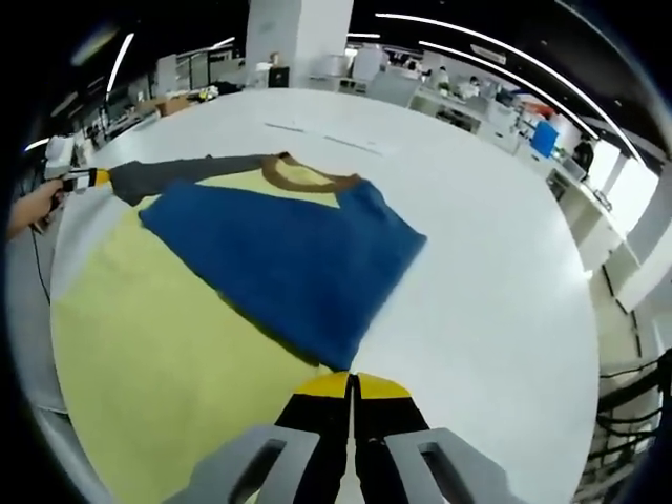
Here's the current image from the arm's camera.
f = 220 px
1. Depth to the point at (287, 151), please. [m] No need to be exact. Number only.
0.31
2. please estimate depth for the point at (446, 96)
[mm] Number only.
3165
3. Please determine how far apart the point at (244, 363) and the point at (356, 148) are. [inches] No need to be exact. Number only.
14
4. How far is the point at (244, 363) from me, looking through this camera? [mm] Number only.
123
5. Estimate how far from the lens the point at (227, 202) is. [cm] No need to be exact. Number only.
21
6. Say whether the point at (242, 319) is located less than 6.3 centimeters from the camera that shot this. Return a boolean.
False
